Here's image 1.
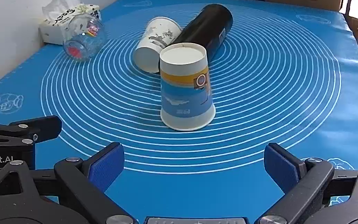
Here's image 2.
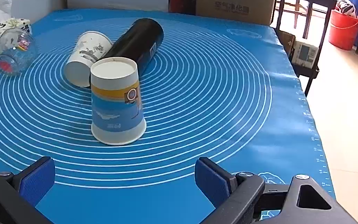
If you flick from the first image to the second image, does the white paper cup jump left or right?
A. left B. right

A

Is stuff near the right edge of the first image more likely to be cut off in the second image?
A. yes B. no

B

